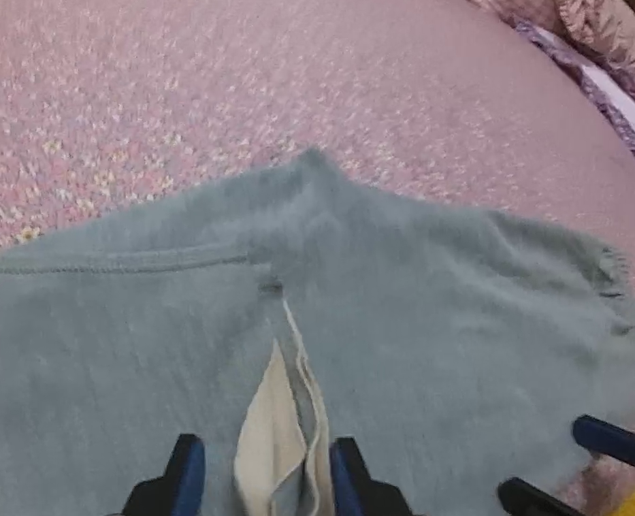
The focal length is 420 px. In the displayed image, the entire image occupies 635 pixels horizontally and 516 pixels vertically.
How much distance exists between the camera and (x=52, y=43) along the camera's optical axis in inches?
9.81

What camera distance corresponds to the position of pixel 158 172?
0.19 m

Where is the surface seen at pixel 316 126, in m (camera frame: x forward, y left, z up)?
(0.256, -0.001, 0.083)

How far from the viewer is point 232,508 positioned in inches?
4.49

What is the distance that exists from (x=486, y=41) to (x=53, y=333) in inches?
30.79

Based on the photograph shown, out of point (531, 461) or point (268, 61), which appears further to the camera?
point (268, 61)

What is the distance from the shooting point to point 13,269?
0.13 meters

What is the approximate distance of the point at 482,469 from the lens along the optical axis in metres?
0.16

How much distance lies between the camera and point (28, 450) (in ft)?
0.33

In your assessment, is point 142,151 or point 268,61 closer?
point 142,151

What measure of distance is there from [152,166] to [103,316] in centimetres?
8.7

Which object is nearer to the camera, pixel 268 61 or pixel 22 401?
pixel 22 401

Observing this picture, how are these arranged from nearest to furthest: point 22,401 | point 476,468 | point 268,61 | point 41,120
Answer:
1. point 22,401
2. point 476,468
3. point 41,120
4. point 268,61

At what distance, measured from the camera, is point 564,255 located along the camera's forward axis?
0.871 feet

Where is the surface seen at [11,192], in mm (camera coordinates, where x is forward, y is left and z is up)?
(159, 141, 39)

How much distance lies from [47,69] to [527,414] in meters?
0.35

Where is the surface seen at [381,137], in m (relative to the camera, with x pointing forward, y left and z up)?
(0.274, -0.044, 0.082)

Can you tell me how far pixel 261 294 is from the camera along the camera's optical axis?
16.4 centimetres

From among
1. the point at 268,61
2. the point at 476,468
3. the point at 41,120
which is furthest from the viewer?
the point at 268,61

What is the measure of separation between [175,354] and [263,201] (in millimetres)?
83

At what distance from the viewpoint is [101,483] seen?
0.10 metres

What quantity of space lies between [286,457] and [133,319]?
0.240 feet

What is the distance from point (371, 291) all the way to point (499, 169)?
203 millimetres
